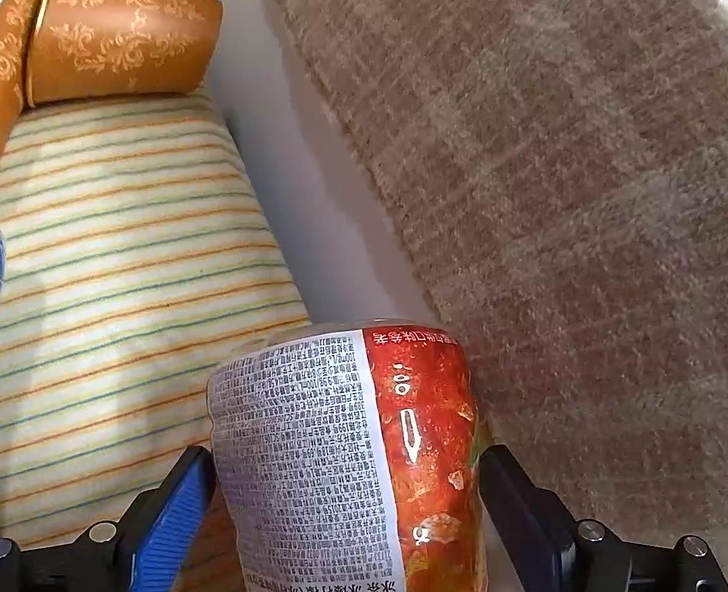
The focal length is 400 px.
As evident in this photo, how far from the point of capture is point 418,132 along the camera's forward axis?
117 millimetres

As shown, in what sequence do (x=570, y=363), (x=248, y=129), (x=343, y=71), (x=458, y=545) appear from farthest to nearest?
(x=248, y=129), (x=343, y=71), (x=570, y=363), (x=458, y=545)

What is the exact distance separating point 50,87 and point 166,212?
0.250 feet

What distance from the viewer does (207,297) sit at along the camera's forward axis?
0.473ft

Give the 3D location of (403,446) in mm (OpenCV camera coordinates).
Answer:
(8, 29, 73)

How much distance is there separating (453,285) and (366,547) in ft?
0.27

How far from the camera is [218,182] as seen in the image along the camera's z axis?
16.1cm

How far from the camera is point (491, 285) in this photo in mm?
113

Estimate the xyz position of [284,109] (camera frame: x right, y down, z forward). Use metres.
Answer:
(-0.035, -0.086, 0.166)

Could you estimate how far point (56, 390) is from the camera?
103 millimetres

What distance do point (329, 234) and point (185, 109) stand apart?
0.311ft

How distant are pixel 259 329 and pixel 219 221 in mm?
49

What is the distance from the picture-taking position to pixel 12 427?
89 millimetres

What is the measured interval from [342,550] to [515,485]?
4.6 centimetres

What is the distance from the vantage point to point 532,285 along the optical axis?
10.3 cm

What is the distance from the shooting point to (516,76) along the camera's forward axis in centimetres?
8.7

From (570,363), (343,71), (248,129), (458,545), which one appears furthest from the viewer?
(248,129)

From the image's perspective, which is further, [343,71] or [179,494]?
[343,71]

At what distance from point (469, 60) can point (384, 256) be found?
77 mm

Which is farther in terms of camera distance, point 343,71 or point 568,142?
point 343,71

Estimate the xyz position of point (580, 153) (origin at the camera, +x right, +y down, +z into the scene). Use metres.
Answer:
(0.052, -0.036, 0.082)

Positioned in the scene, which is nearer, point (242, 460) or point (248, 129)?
point (242, 460)

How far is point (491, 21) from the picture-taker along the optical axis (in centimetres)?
8.5
